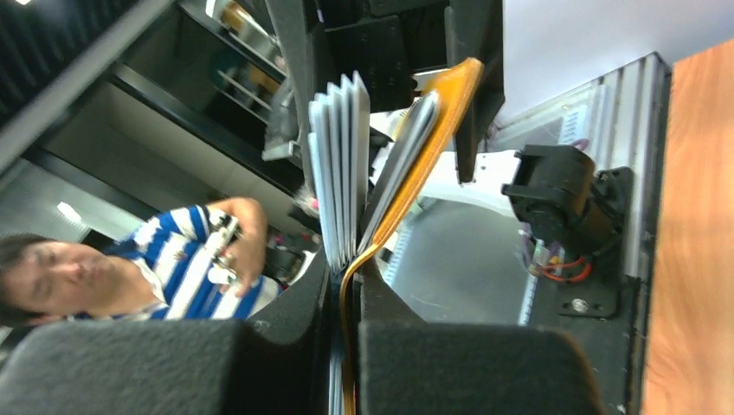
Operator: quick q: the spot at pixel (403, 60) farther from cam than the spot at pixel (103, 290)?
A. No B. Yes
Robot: A
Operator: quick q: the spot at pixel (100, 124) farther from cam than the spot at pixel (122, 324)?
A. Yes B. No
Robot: A
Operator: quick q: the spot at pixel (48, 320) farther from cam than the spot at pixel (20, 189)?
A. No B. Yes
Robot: A
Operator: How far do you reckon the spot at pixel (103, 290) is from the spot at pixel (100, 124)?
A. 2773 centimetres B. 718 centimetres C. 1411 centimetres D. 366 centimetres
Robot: D
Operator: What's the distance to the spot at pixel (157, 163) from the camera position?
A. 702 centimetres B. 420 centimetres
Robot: B
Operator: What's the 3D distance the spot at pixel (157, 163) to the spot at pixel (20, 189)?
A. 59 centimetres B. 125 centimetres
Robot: B
